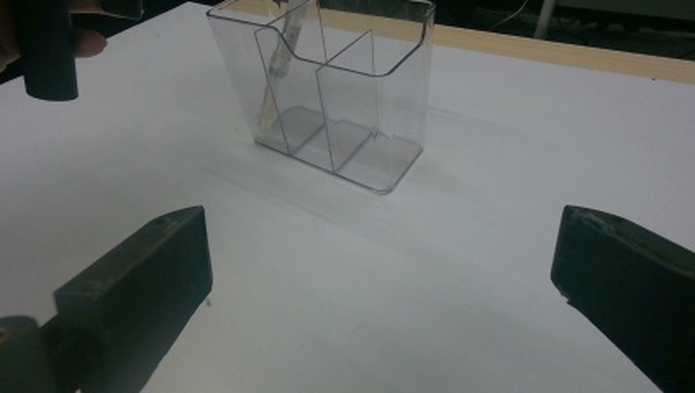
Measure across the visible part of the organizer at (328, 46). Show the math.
Actual size: about 13.2 cm
Edge pixels: (238, 96), (426, 96)
Size in pixels = 426 - 238 = 188 px
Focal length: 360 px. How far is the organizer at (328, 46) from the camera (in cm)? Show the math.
Distance from the camera = focal length * actual size / size in pixels = 360 * 13.2 / 188 = 25.3 cm
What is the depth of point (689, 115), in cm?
25.8
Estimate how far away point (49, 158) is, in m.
0.31
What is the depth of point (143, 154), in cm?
29.7
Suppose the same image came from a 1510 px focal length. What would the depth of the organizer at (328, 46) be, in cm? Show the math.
Distance from the camera = focal length * actual size / size in pixels = 1510 * 13.2 / 188 = 106.0 cm
